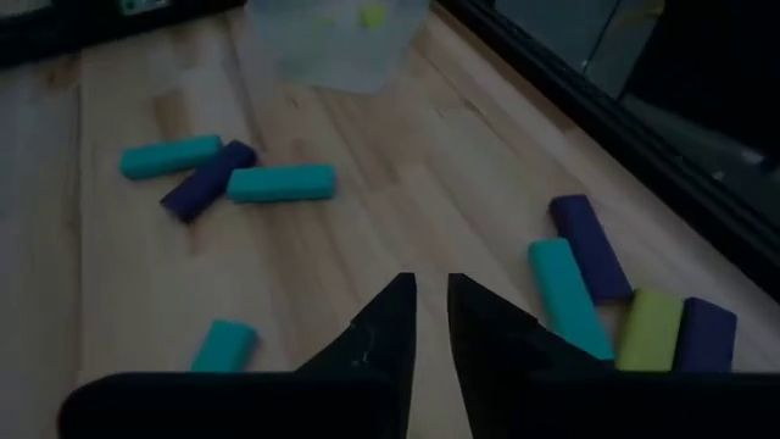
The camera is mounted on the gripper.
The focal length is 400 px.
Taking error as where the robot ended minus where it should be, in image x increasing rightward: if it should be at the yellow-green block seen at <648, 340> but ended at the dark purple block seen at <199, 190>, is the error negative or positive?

negative

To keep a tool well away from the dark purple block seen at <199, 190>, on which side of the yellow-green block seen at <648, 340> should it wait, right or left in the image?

right

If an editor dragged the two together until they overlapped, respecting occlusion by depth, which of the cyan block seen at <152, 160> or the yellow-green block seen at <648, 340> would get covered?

the cyan block

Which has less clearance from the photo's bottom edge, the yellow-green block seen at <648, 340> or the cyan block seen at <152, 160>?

the yellow-green block

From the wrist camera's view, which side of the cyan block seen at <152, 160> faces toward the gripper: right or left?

right

